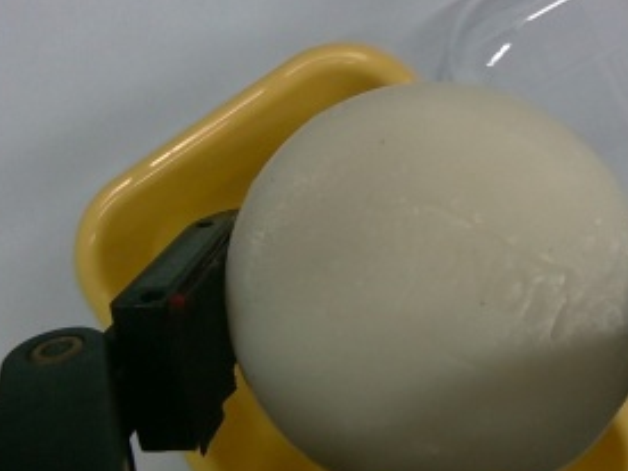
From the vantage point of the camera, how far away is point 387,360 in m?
0.067

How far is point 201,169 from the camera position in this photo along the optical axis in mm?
123

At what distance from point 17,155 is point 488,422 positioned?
0.169 m

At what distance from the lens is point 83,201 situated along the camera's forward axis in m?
0.168

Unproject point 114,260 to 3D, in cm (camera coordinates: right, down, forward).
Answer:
(-4.7, 0.6, 12.4)

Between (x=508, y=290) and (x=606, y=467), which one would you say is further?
(x=606, y=467)

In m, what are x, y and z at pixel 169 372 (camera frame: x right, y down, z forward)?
(-0.020, 0.019, 0.071)

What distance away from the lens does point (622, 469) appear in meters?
0.102

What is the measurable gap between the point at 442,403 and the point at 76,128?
5.93 inches

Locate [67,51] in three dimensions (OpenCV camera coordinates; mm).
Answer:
(-80, -60, 170)

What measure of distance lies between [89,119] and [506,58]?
0.438ft

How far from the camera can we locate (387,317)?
6.7 cm

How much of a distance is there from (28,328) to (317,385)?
13.5 centimetres

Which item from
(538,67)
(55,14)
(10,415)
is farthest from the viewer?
(55,14)

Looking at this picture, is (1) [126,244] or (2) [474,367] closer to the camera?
(2) [474,367]

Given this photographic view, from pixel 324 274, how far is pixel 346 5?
11.3 centimetres

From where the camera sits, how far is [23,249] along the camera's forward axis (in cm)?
17.1

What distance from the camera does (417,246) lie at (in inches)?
2.63

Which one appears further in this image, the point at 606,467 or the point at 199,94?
the point at 199,94

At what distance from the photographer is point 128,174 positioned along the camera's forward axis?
0.385 feet

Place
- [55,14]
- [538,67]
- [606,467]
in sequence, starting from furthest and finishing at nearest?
[55,14], [538,67], [606,467]

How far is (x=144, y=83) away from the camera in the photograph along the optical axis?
0.540 feet

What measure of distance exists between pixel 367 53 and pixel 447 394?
75 mm
